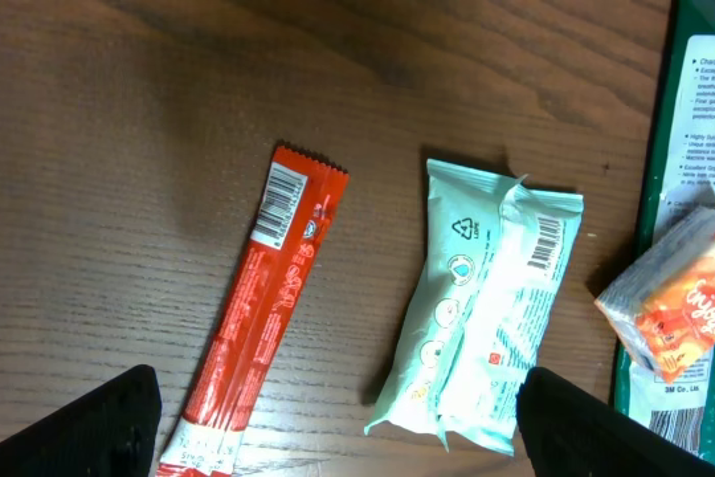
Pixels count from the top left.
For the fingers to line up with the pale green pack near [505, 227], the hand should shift 7 cm right.
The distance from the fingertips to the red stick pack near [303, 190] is 10 cm.
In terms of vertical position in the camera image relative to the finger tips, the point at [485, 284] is further up.
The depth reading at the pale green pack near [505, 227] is 18 cm.
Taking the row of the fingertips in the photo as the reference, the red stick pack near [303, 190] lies above it.
